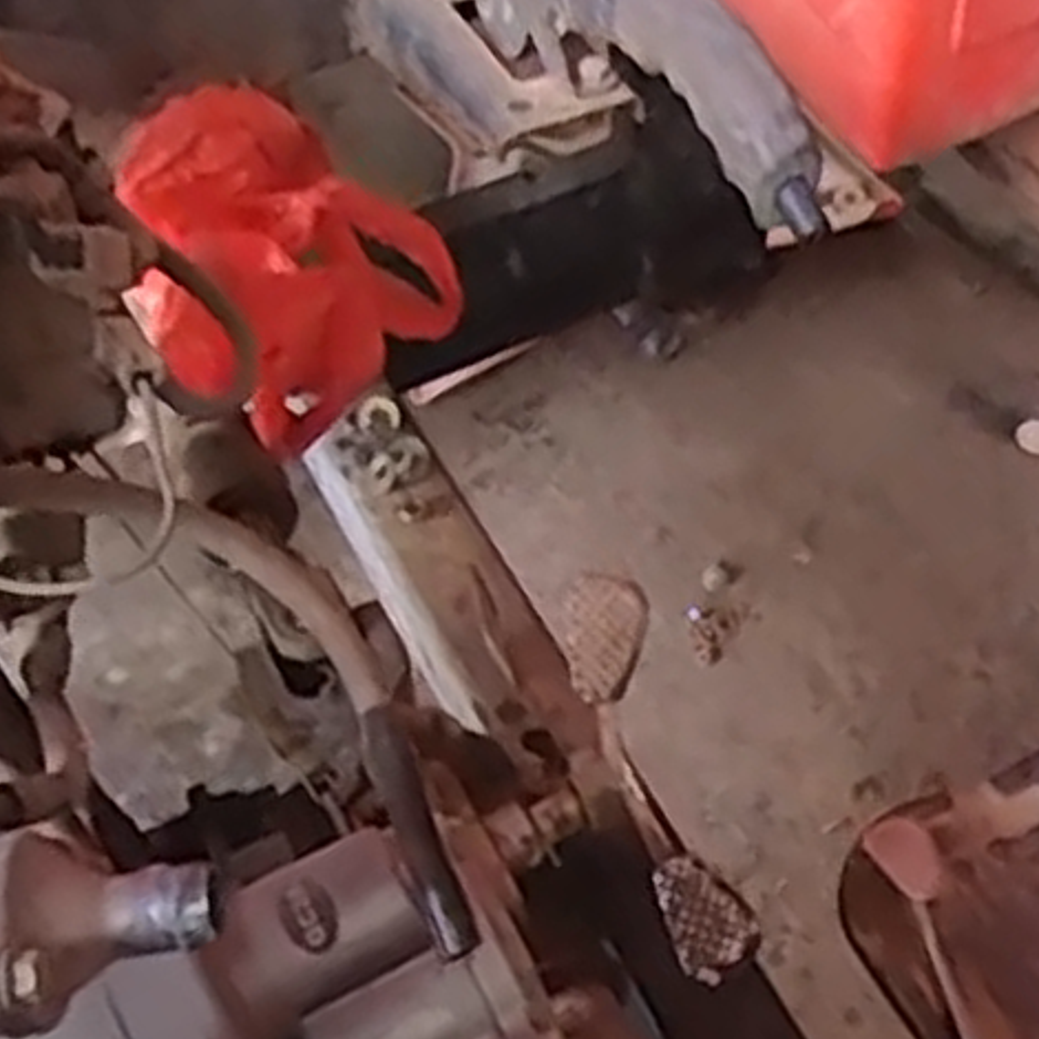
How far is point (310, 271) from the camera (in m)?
0.612
